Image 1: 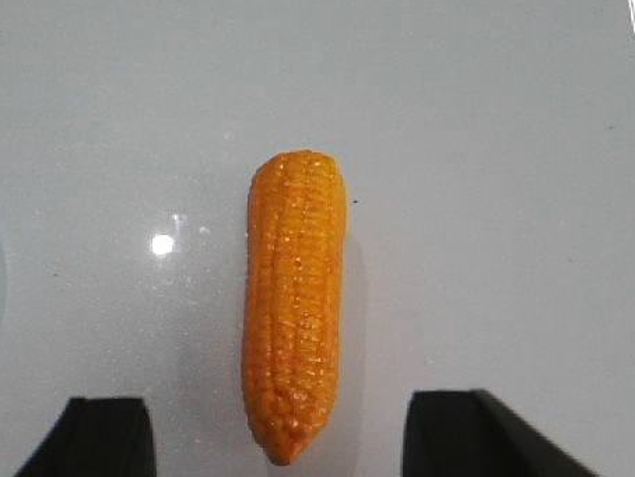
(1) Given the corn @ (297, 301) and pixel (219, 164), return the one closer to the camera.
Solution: The corn @ (297, 301).
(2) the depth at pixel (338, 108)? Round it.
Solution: Its depth is about 37 centimetres.
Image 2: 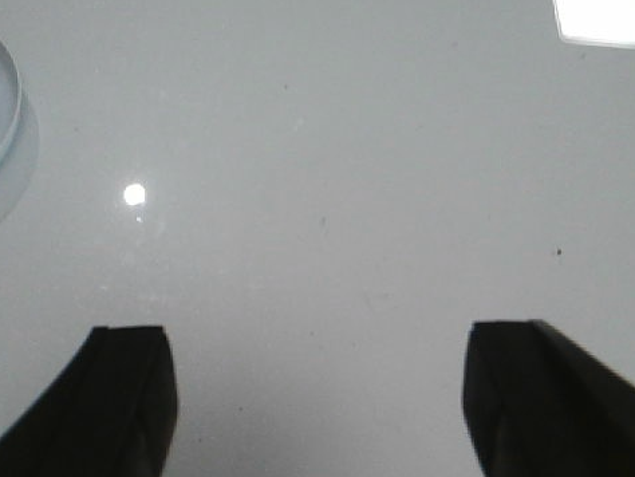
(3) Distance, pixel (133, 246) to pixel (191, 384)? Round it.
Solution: roughly 9 centimetres
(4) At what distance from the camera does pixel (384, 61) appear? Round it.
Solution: Roughly 49 centimetres from the viewpoint.
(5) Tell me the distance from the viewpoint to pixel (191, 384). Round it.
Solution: Depth: 37 centimetres.
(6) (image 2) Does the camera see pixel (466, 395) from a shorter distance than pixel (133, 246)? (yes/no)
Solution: yes
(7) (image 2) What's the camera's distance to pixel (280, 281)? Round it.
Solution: Close to 40 centimetres.
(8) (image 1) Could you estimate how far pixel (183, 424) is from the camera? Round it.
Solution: Pixel (183, 424) sits about 28 centimetres away.
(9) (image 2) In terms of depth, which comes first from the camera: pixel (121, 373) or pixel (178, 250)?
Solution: The nearer one is pixel (121, 373).
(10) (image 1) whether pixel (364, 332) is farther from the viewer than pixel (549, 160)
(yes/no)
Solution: no
